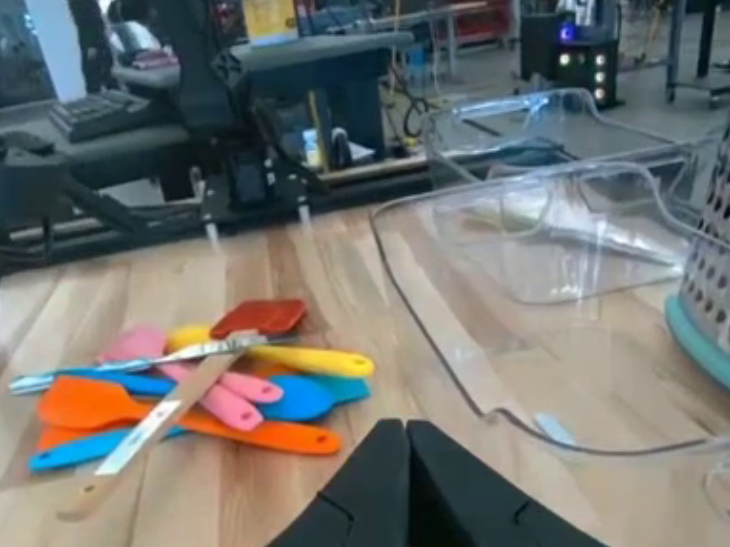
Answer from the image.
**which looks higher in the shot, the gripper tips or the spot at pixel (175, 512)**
the gripper tips

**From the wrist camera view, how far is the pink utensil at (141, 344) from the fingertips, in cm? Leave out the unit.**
39.9

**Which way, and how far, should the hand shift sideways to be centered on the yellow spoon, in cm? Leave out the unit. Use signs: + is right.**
-2.9

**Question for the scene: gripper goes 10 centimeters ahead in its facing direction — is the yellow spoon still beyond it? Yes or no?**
yes

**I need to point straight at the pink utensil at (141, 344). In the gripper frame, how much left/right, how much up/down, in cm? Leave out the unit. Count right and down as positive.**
-17.0, 11.0

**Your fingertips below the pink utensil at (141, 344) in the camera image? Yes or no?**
yes

